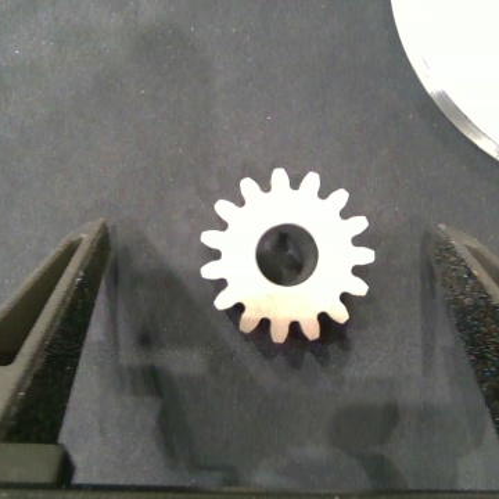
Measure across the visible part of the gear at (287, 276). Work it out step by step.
True size ≈ 3.8 cm
Endpoints: (287, 175), (287, 334)
Size in the image = 334 - 175 = 159 px
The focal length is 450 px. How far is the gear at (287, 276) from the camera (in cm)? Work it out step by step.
Distance from the camera = focal length · true size / size in the image = 450 · 3.8 / 159 = 10.8 cm
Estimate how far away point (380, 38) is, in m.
0.14
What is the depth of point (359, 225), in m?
0.11
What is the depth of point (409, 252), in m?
0.14
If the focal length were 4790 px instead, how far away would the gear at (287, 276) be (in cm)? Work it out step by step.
Distance from the camera = focal length · true size / size in the image = 4790 · 3.8 / 159 = 114.5 cm
